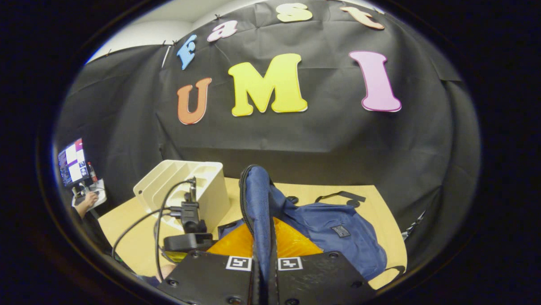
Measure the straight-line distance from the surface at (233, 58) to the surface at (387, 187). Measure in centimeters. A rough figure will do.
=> 98 cm
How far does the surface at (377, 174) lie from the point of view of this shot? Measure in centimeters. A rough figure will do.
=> 48 cm
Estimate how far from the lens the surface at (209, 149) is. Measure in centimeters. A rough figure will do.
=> 76 cm
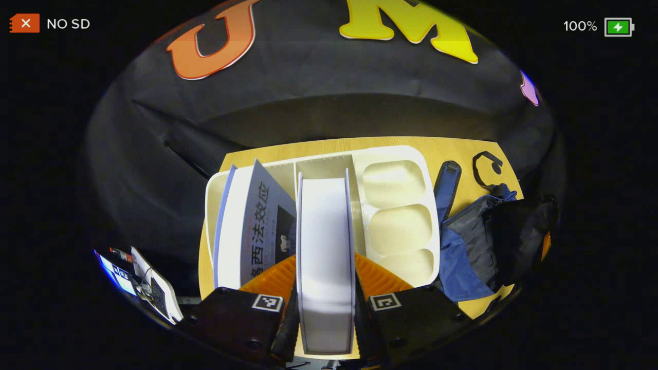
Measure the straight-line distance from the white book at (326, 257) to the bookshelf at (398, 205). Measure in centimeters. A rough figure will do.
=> 14 cm
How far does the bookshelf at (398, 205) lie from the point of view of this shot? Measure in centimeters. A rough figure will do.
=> 20 cm
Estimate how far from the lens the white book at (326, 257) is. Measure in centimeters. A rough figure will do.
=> 11 cm
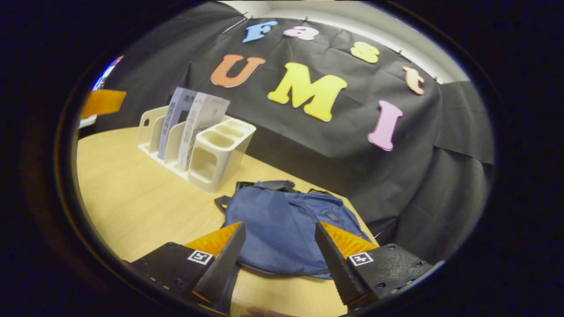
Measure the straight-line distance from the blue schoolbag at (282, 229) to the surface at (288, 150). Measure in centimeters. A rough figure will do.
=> 51 cm
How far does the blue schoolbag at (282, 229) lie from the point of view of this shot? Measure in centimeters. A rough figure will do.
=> 26 cm
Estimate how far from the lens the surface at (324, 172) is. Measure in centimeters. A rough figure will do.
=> 70 cm
